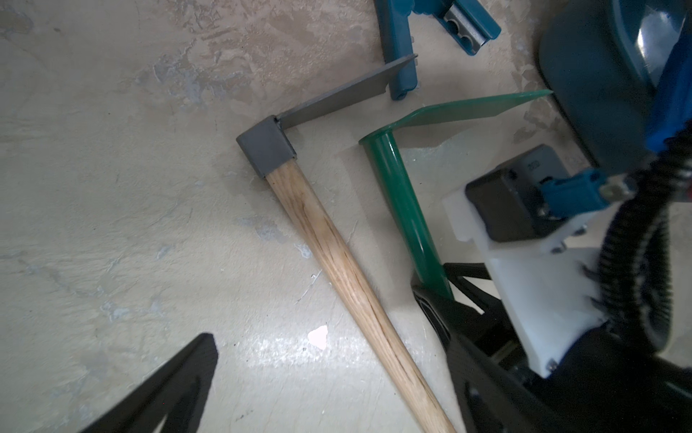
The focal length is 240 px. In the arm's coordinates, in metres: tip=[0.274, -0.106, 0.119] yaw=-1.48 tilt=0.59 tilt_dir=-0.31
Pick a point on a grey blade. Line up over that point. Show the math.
Grey blade: at (306, 110)
Where the gripper would land: (303, 286)
Error right in the picture: about -0.002 m
Error up in the picture: about 0.121 m
Picture right, in the arm's axes = (cos(yaw), sin(yaw)) = (cos(-1.48), sin(-1.48)) = (0.091, -0.996)
Picture up, in the arm's axes = (-sin(yaw), cos(yaw)) = (0.996, 0.091)
Move = error right * picture right + error up * picture up = -0.002 * (0.091, -0.996) + 0.121 * (0.996, 0.091) = (0.120, 0.013) m
New position = tip + move = (0.274, -0.106) + (0.120, 0.013) = (0.394, -0.093) m
Length of the move = sqrt(0.120^2 + 0.013^2) = 0.121 m
Lined up already (within 0.02 m)? 0.121 >= 0.02, so no
